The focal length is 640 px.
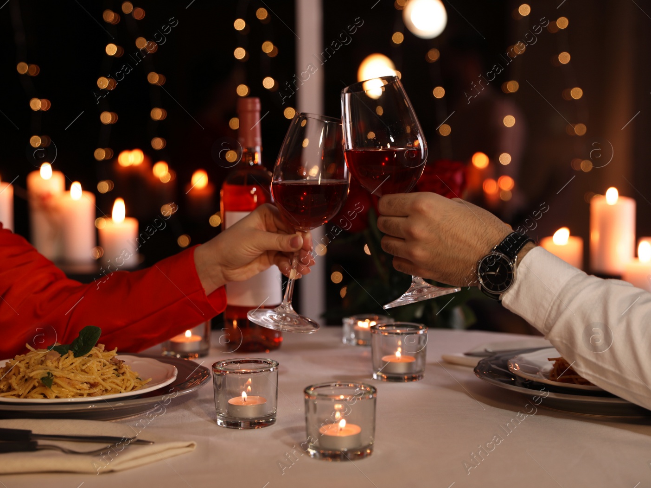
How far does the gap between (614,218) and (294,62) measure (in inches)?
64.9

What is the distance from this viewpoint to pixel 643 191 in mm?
3370

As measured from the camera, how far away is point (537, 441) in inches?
29.9

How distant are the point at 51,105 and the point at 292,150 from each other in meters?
2.41

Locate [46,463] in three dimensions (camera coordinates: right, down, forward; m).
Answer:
(-0.28, 0.22, 0.64)

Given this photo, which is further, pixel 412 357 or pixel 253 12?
pixel 253 12

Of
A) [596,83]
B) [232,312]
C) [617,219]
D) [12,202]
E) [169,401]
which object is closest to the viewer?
[169,401]

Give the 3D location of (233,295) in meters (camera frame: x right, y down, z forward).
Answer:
(-0.18, 0.10, 1.26)

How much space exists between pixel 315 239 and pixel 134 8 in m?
1.43

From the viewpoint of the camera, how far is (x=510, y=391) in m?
0.99

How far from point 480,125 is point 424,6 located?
74 cm

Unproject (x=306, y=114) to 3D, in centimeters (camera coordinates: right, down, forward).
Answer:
(-3, -20, 98)

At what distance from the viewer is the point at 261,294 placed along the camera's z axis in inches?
49.3

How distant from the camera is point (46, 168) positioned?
2469 mm

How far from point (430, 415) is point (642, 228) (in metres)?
2.88

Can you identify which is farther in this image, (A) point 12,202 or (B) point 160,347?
(A) point 12,202

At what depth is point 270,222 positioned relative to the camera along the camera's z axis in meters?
1.20

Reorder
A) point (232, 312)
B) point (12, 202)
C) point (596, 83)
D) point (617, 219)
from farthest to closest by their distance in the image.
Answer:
1. point (596, 83)
2. point (12, 202)
3. point (617, 219)
4. point (232, 312)

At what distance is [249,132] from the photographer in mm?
1227

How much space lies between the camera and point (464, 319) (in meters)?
1.62

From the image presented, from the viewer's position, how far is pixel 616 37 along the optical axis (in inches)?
141

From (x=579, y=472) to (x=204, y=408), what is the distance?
48 cm

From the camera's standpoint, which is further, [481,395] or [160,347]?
[160,347]
